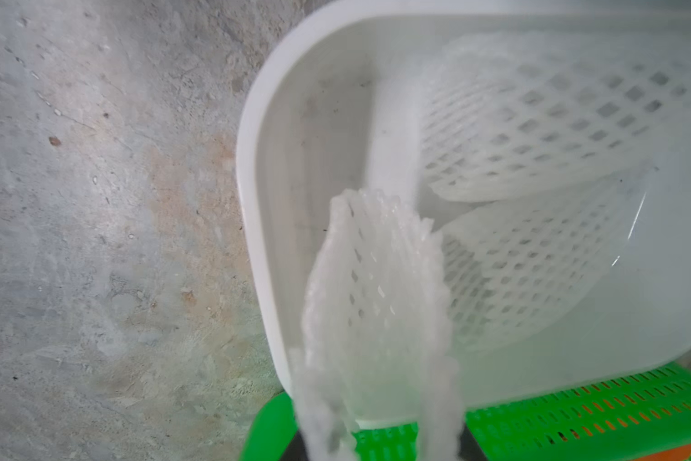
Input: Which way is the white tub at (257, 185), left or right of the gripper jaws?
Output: left
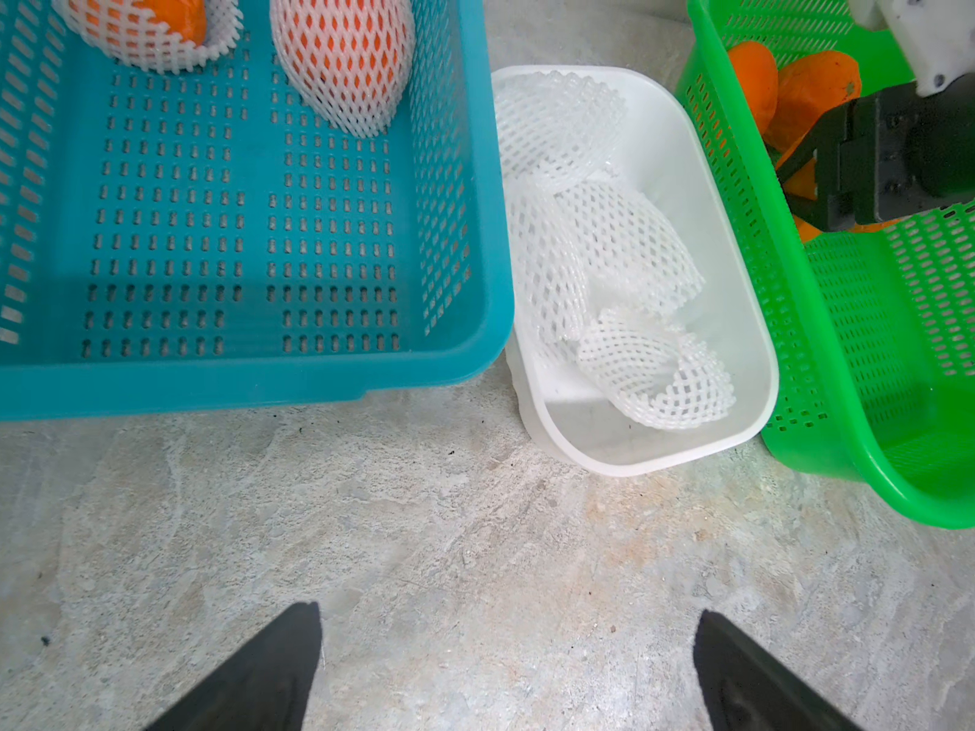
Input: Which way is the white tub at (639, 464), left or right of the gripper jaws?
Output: right
